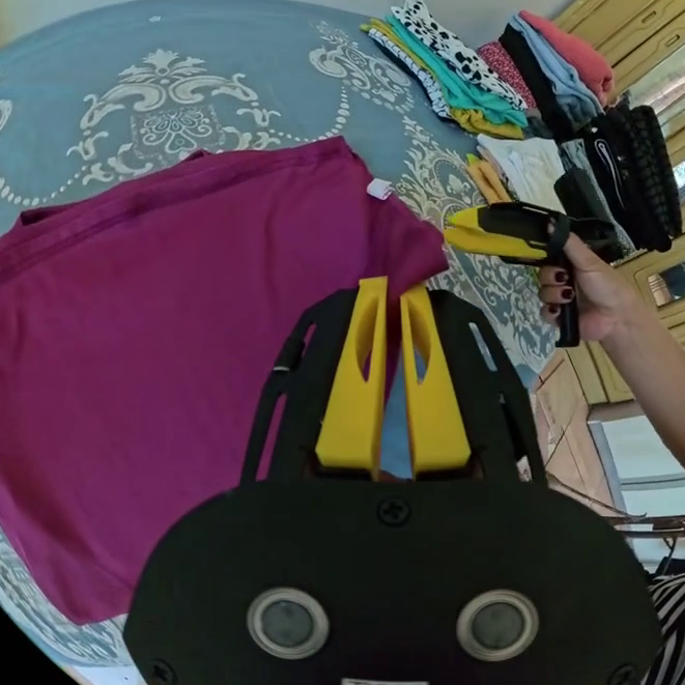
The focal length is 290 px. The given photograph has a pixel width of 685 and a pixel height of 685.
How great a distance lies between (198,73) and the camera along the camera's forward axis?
0.863ft

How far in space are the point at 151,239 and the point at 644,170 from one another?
937 millimetres

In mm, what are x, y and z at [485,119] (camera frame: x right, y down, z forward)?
(284, -455, 431)

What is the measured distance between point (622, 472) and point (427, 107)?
226.4 cm

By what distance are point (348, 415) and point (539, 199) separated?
0.548 metres

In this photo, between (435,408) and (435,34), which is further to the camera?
(435,34)

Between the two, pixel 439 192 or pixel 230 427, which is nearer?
pixel 230 427

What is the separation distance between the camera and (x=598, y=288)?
7.06 inches

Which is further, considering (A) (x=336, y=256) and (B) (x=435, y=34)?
(B) (x=435, y=34)

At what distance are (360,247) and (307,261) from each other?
6.0 centimetres

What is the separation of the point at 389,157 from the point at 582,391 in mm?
1661

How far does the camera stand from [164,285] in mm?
219

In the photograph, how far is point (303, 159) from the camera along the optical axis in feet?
0.888

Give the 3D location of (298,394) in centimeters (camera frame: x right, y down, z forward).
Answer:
(-1.2, 1.5, 8.2)

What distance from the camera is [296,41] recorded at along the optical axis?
34.0cm

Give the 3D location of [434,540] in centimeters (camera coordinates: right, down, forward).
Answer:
(1.5, 3.8, 4.7)

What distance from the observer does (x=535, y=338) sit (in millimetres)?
366

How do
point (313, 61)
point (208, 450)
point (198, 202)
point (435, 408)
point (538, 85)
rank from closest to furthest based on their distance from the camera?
point (435, 408)
point (208, 450)
point (198, 202)
point (313, 61)
point (538, 85)

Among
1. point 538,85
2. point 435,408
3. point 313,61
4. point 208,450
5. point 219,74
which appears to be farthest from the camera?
point 538,85

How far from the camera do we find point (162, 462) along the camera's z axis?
194 mm

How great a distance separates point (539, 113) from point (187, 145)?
89.4cm

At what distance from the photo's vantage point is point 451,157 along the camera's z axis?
0.401 metres

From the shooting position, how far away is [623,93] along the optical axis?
44.8cm
